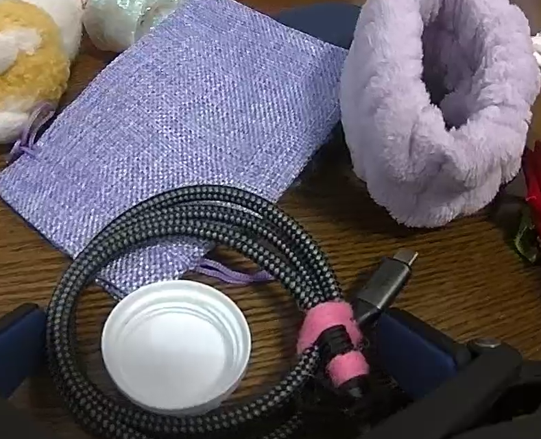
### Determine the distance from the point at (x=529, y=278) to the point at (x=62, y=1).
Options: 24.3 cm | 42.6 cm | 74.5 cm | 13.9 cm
24.3 cm

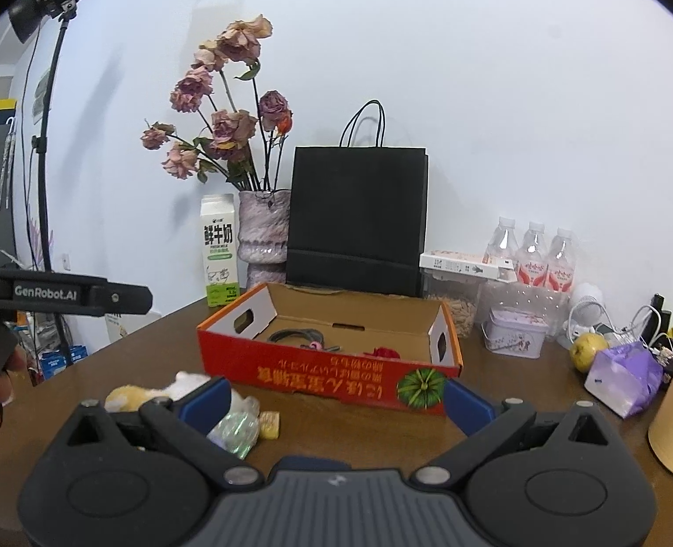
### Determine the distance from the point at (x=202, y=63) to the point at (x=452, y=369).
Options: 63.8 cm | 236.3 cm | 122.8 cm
63.8 cm

